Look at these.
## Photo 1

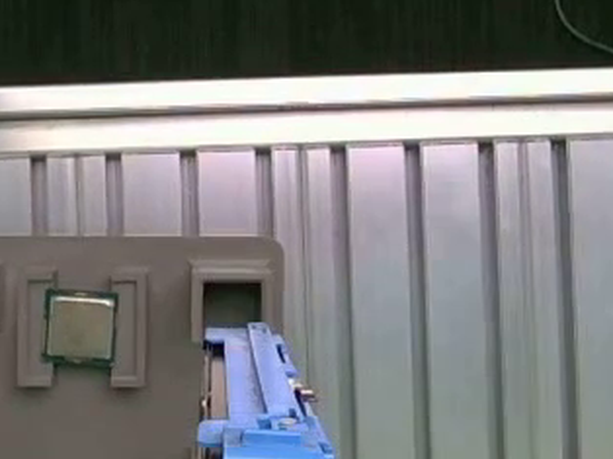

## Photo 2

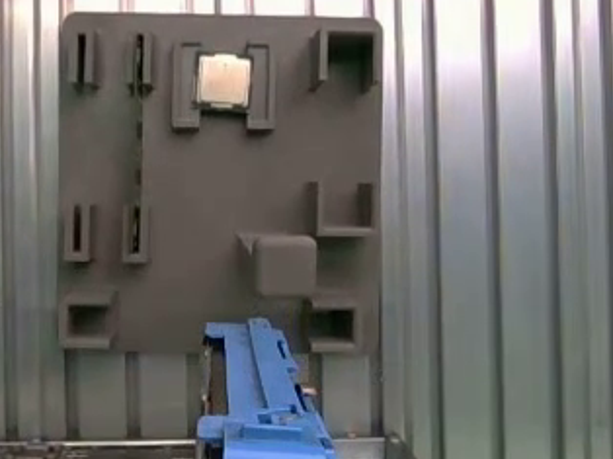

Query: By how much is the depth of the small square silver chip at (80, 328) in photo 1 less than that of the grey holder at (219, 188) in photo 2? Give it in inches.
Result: 4.3
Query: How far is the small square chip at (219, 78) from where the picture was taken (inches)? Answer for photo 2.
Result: 19.1
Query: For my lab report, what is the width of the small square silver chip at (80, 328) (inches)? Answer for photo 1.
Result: 1.4
